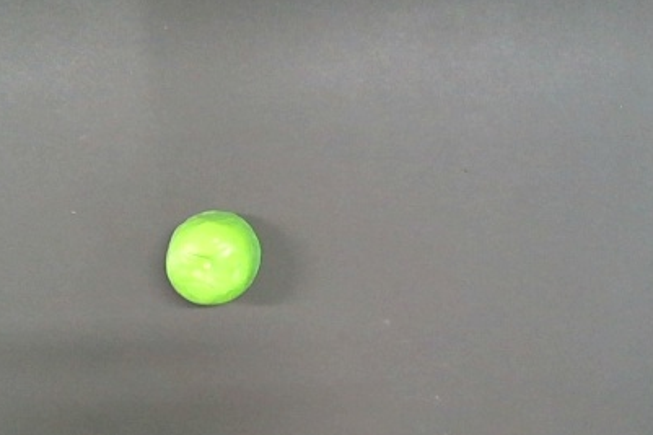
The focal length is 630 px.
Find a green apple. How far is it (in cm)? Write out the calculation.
Pixel: (212, 258)
Edge pixels: (165, 258), (261, 258)
Apparent size = 261 - 165 = 96 px
True size ≈ 7.8 cm
Depth = focal length * true size / apparent size = 630 * 7.8 / 96 = 51.2 cm
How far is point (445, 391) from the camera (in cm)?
58.3
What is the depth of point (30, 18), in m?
0.513
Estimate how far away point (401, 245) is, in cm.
55.1
